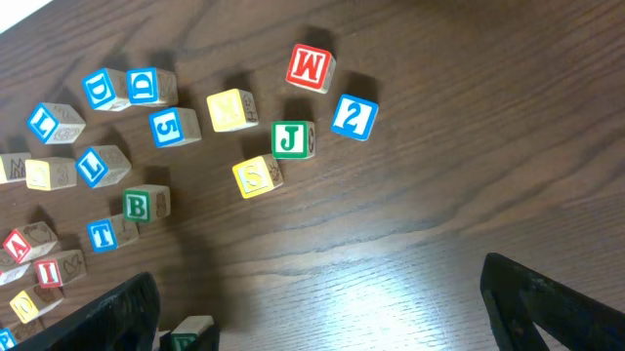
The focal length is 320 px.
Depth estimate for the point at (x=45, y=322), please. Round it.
38 cm

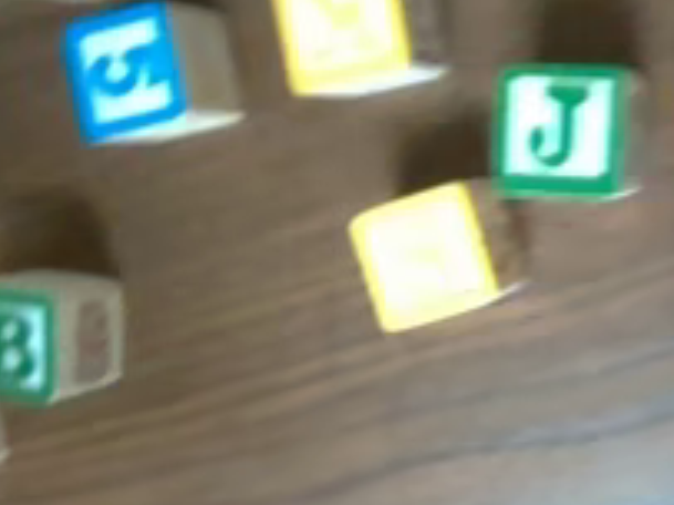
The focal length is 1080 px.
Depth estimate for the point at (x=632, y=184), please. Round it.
27 cm

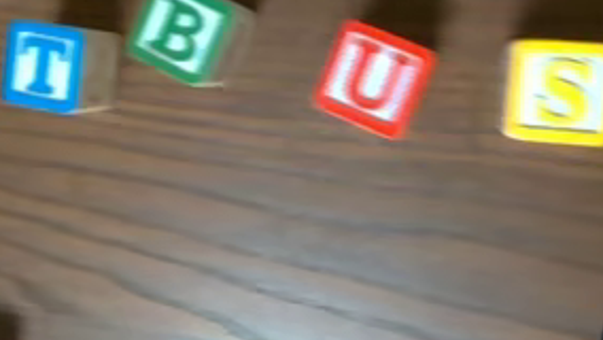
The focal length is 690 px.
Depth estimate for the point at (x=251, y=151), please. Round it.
26 cm

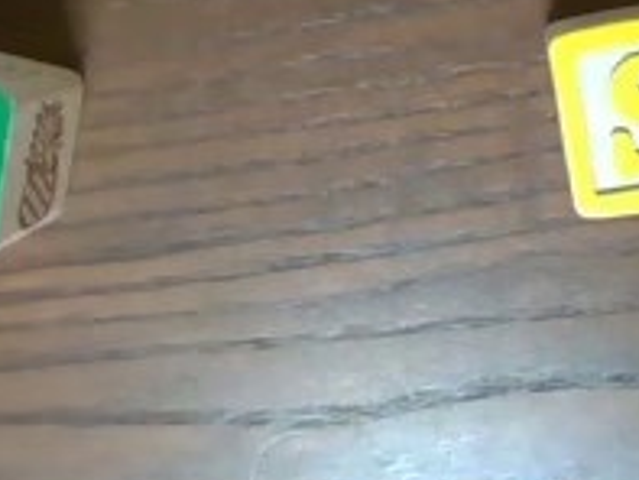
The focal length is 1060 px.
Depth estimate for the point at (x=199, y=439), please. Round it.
22 cm

